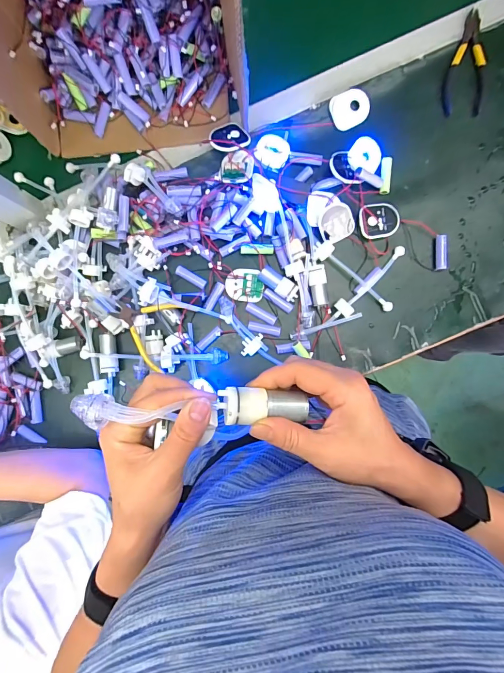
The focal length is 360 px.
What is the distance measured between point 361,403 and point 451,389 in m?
1.341

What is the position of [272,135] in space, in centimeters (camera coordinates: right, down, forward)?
(3.1, -30.6, 55.6)

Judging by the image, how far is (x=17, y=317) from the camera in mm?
552

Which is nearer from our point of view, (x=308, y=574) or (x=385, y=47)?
(x=308, y=574)

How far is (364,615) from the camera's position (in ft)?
0.478

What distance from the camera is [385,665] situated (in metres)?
0.135

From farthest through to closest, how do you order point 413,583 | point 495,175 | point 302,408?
point 495,175
point 302,408
point 413,583

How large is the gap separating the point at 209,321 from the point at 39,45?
1.555ft

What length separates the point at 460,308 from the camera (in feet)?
1.835

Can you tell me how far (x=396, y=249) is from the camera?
0.557 m

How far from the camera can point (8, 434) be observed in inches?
22.41

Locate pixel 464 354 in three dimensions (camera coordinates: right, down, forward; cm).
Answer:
(81.4, 7.1, 139.1)

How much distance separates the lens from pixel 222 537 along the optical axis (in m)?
0.198

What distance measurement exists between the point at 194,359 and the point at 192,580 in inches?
15.49

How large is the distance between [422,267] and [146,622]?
56.0 centimetres

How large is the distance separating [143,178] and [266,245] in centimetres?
20.7

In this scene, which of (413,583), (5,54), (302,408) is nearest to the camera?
(413,583)

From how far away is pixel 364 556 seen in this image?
16.5cm

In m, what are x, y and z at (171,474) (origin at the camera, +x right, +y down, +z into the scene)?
(-0.053, 0.091, 0.237)

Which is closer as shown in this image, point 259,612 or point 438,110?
point 259,612

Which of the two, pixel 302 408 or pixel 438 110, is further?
pixel 438 110

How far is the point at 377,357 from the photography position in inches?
22.06

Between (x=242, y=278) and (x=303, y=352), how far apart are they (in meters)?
0.147
